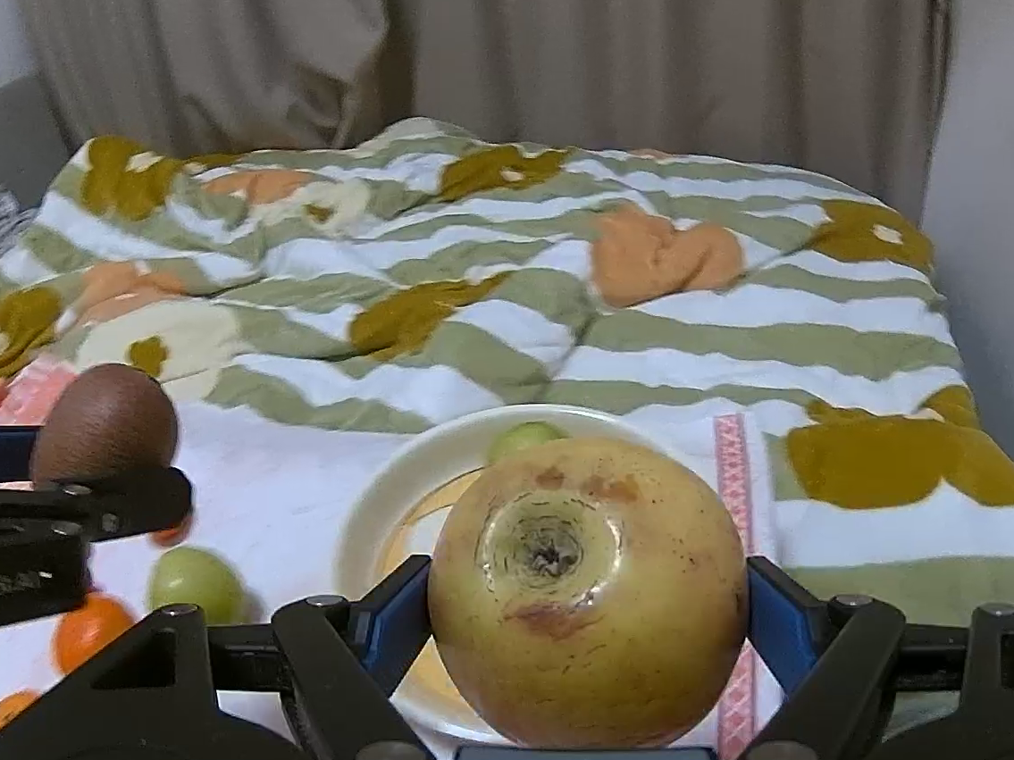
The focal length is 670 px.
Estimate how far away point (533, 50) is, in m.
1.262
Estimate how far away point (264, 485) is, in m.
0.392
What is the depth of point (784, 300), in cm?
84.1
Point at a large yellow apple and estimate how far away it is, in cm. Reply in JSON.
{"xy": [589, 592], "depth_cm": 10.3}
